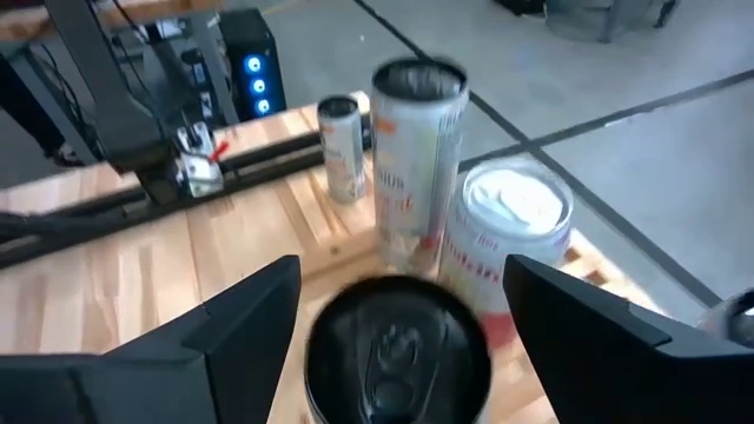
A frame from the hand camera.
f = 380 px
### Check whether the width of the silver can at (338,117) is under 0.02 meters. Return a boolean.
False

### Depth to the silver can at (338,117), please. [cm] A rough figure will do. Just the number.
49

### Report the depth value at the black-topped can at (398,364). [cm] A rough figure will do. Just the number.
11

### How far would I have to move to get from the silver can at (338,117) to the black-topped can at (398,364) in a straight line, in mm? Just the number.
419

